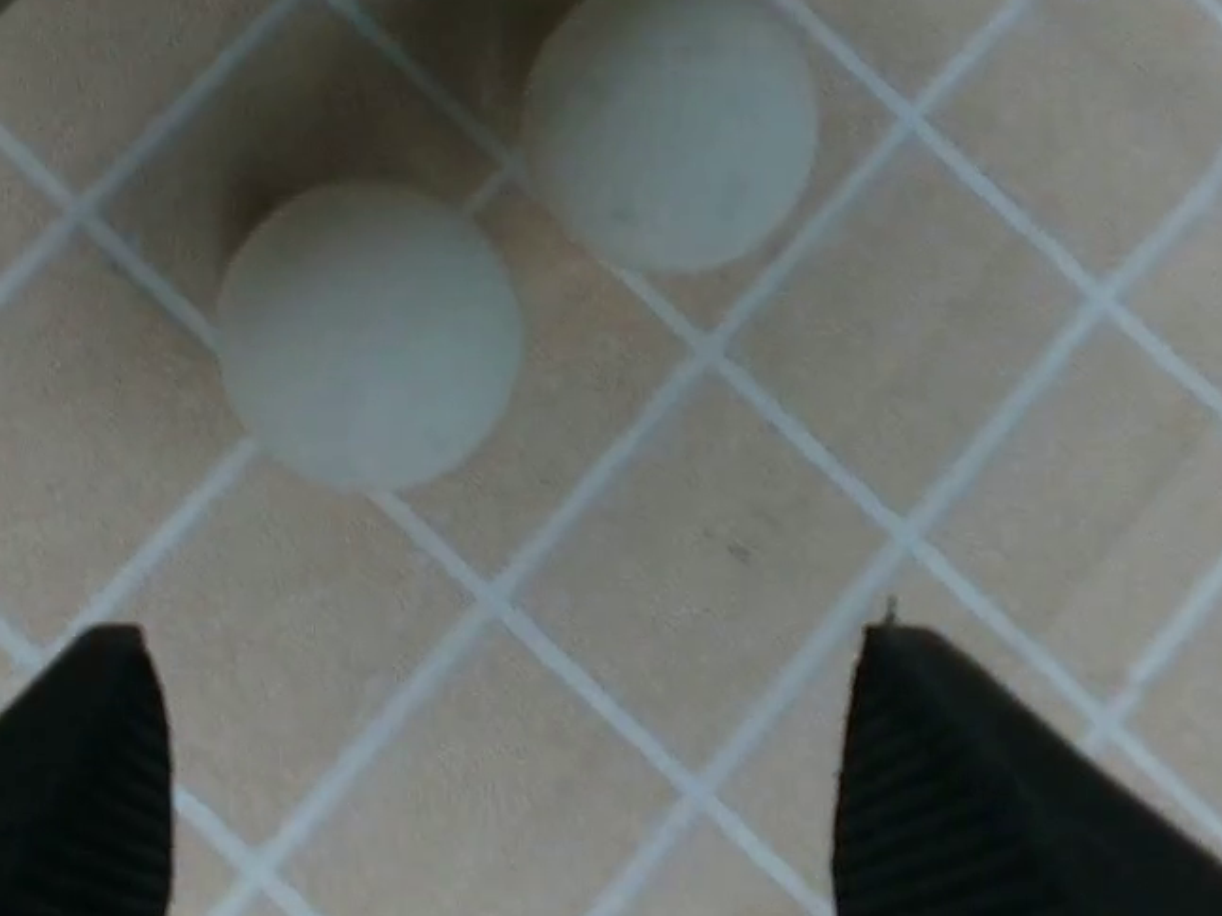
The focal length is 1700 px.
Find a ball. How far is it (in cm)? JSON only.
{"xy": [371, 335], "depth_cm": 20.8}
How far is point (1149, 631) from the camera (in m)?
0.254
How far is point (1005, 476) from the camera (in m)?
0.254
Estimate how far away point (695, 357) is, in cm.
25.0
